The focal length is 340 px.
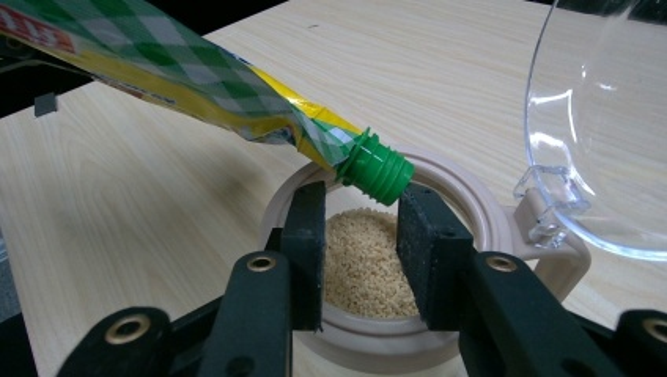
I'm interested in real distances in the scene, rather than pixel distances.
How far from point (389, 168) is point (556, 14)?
2.59 inches

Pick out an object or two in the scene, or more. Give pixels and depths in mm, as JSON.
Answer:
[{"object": "green screw spout", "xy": [379, 168], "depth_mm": 95}, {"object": "round beige plastic jar", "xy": [480, 212], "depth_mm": 108}]

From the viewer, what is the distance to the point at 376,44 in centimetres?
39.7

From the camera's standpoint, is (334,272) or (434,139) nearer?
(334,272)

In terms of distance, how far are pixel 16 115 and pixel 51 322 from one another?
0.288 m

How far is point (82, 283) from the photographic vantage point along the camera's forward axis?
0.213 meters

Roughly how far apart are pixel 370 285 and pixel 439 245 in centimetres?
6.1

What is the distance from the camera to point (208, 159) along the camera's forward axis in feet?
0.934

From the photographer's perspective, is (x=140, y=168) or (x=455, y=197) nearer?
(x=455, y=197)

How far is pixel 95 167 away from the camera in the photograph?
11.47 inches

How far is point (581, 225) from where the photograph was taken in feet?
0.260

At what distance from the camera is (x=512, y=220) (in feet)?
0.353

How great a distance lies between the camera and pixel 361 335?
3.43 inches

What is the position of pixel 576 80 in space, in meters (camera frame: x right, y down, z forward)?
(0.072, -0.032, 0.100)

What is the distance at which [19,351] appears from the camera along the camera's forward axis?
0.620 ft

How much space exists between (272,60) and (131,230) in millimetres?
247

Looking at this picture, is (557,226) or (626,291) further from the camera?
(626,291)

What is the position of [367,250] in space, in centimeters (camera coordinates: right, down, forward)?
(1.4, 2.4, 13.4)
